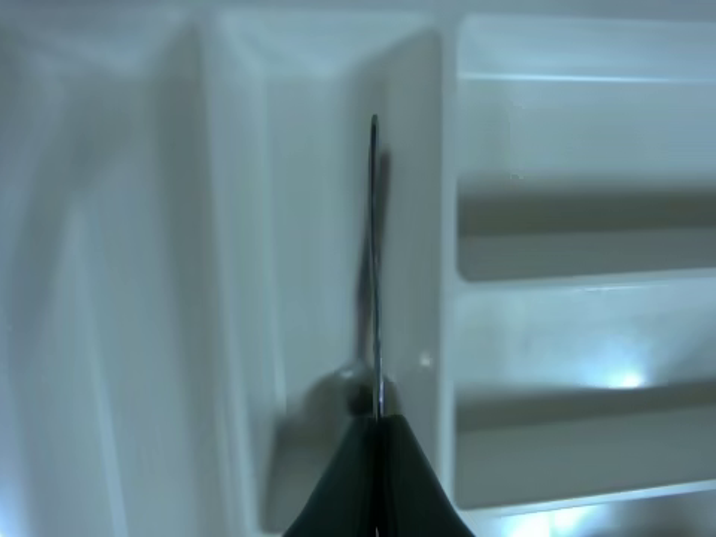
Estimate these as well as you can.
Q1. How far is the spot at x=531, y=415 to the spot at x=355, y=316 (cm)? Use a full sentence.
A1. In the real scene, the spot at x=531, y=415 and the spot at x=355, y=316 are separated by 10.9 centimeters, point to point.

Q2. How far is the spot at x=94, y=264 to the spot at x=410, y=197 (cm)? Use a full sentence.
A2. In the real scene, the spot at x=94, y=264 and the spot at x=410, y=197 are separated by 14.1 centimeters, point to point.

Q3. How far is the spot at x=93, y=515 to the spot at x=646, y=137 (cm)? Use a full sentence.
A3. In the real scene, the spot at x=93, y=515 and the spot at x=646, y=137 are separated by 32.6 centimeters, point to point.

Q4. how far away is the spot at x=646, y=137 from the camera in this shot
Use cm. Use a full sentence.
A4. In this image, the depth of the spot at x=646, y=137 is roughly 23.1 centimeters.

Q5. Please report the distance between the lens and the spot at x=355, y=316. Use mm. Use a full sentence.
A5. Relative to the camera, the spot at x=355, y=316 sits at a depth of 233 millimeters.

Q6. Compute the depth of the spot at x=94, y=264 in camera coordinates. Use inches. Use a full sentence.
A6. The camera sees the spot at x=94, y=264 at a depth of 8.6 inches.

